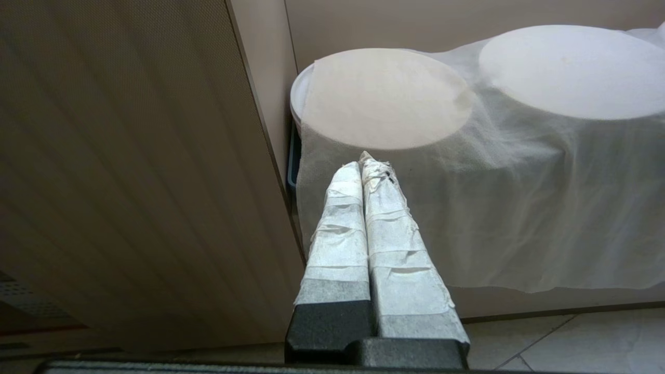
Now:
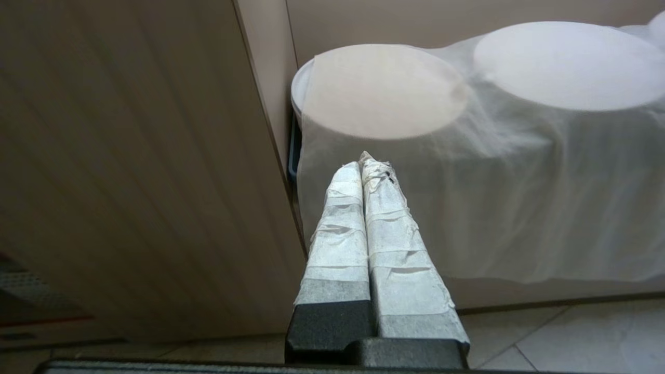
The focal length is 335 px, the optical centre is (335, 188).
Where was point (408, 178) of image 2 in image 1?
[411, 189]
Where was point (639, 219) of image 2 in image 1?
[649, 230]
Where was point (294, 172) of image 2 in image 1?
[293, 183]
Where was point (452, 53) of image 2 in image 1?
[457, 58]
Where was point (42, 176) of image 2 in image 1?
[31, 188]
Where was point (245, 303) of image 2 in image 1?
[243, 313]
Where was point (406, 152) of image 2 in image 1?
[409, 162]
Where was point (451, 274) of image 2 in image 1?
[455, 283]
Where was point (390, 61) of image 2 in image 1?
[392, 66]
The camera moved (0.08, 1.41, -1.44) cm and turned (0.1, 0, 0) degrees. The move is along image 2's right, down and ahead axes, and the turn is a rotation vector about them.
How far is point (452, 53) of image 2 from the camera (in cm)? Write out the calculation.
Same point in image 1: (457, 58)
Lens distortion: small
Corrected for the turn = (457, 58) rotated by (-0.1, 0, 0) degrees = (457, 59)
Disparity in y = 59 − 53 = 6 px, too small to triangulate
Depth by eye ≈ 53.9 cm
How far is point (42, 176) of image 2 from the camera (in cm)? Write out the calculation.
Same point in image 1: (31, 188)
Lens distortion: small
Corrected for the turn = (31, 188) rotated by (-0.1, 0, 0) degrees = (31, 189)
Disparity in y = 189 − 176 = 13 px
Pixels from centre = 189 − 188 = 1 px
Depth = (focal length × move down − pixels from centre × move ahead) ÷ disparity = (335 × 1.41 − 1 × (-1.44)) ÷ 13 = (472.35 − (-1.44)) ÷ 13 = 473.79 ÷ 13 = 36.4 cm
